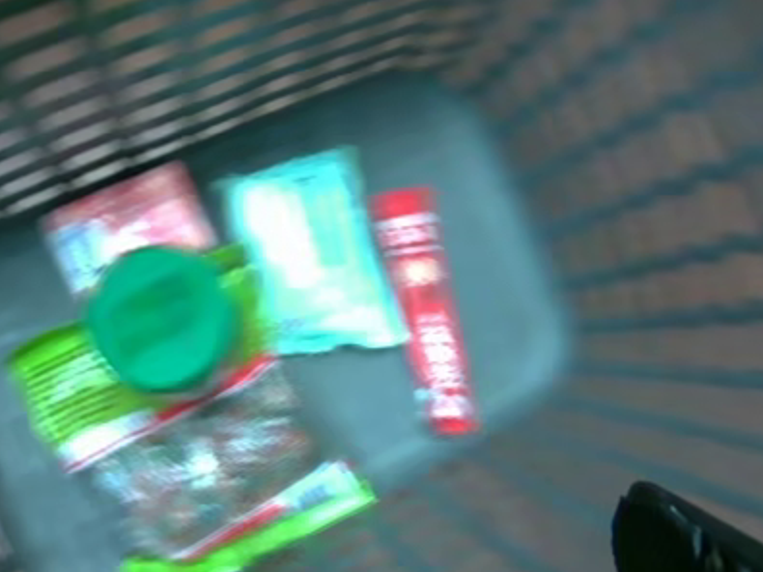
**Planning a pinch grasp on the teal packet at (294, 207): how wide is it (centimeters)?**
7 centimeters

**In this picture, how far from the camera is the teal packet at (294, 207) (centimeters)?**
36 centimeters

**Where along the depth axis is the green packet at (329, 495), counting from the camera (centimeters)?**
36 centimeters

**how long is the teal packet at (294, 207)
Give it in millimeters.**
113 millimeters

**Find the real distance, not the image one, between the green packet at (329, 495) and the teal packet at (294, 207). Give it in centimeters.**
17 centimeters

